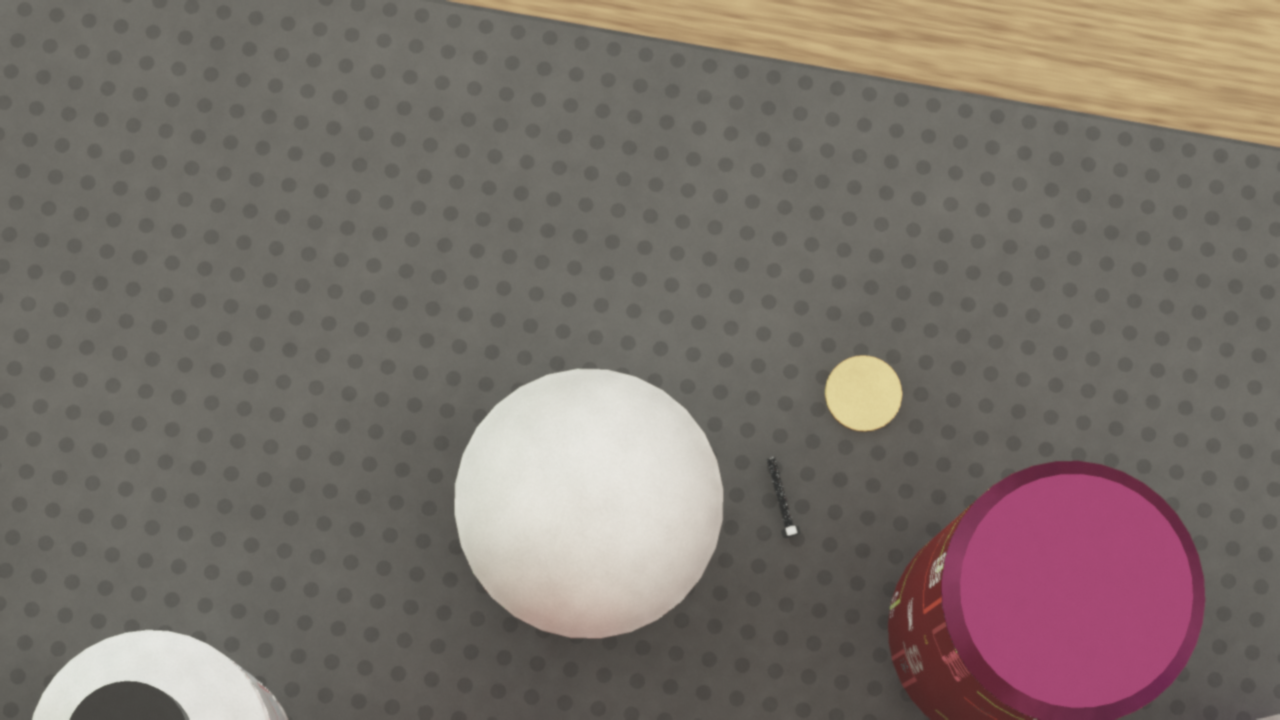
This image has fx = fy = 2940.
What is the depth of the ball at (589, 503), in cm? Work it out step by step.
Actual size ≈ 7.3 cm
Opposite edges: (589, 369), (589, 637)
Size in the image = 637 - 369 = 268 px
Distance from the camera = focal length * actual size / size in the image = 2940 * 7.3 / 268 = 80.1 cm
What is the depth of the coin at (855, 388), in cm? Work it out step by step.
Actual size ≈ 2.2 cm
Opposite edges: (832, 373), (895, 414)
Size in the image = sqrt((895 - 832)^2 + (414 - 373)^2) = 75 px
Distance from the camera = focal length * actual size / size in the image = 2940 * 2.2 / 75 = 86.2 cm
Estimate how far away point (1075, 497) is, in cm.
73.2
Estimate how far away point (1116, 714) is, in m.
0.73
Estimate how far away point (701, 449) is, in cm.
80.0
